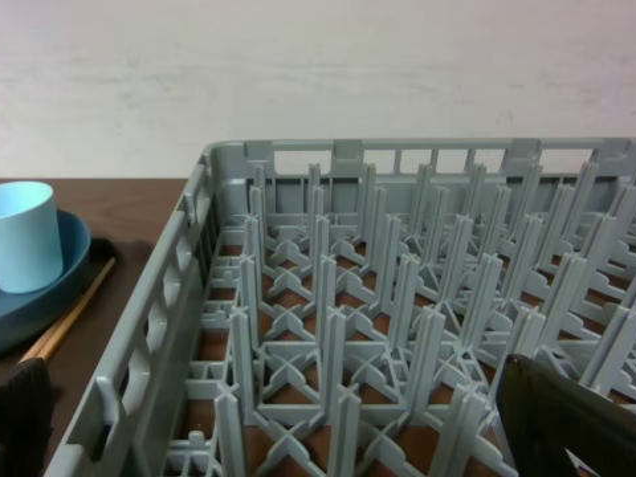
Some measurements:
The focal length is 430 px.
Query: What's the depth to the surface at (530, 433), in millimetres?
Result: 83 mm
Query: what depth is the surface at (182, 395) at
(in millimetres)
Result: 277 mm
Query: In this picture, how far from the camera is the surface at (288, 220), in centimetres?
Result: 46.0 cm
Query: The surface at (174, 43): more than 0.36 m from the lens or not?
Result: yes
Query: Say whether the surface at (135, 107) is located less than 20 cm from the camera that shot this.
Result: no
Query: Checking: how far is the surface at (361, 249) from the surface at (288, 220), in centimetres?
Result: 8.4 cm
